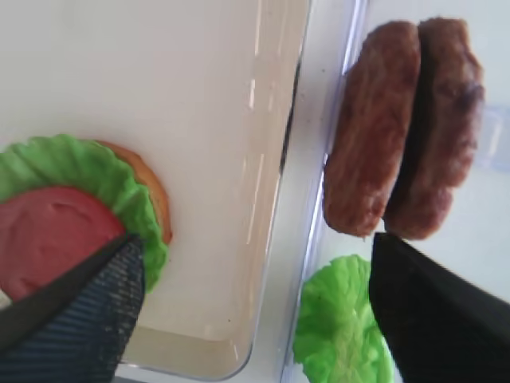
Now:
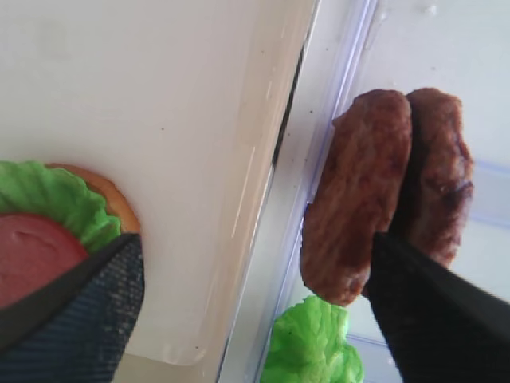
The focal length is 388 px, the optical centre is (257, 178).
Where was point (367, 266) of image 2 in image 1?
[388, 182]
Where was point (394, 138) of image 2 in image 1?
[404, 53]
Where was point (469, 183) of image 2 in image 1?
[480, 86]
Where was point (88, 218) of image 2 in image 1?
[119, 186]
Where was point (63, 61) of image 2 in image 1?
[89, 43]
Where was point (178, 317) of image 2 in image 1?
[208, 290]
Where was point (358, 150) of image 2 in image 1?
[370, 76]
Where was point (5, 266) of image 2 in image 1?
[42, 238]
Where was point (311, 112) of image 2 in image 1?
[323, 71]
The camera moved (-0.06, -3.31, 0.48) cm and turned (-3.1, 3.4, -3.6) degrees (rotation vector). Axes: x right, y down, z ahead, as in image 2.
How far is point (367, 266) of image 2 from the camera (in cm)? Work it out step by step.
Match in image 1: (388, 182)
Lens distortion: small
Corrected for the turn = (388, 182) rotated by (3.1, -3.4, 3.6) degrees = (363, 168)
Parallax in y = 168 - 266 = -98 px
Pixels from centre = 168 - 178 = -10 px
Depth = (focal length × move down - pixels from centre × move ahead) / parallax = (388 × (-3.31) - (-10) × 0.48) / (-98) = (-1284.28 - (-4.8)) / (-98) = -1279.48 / (-98) = 13.1 cm
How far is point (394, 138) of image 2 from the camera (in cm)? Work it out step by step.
Match in image 1: (404, 53)
Lens distortion: small
Corrected for the turn = (404, 53) rotated by (3.1, -3.4, 3.6) degrees = (389, 41)
Parallax in y = 41 - 138 = -97 px
Pixels from centre = 41 - 178 = -137 px
Depth = (focal length × move down - pixels from centre × move ahead) / parallax = (388 × (-3.31) - (-137) × 0.48) / (-97) = (-1284.28 - (-65.76)) / (-97) = -1218.52 / (-97) = 12.6 cm
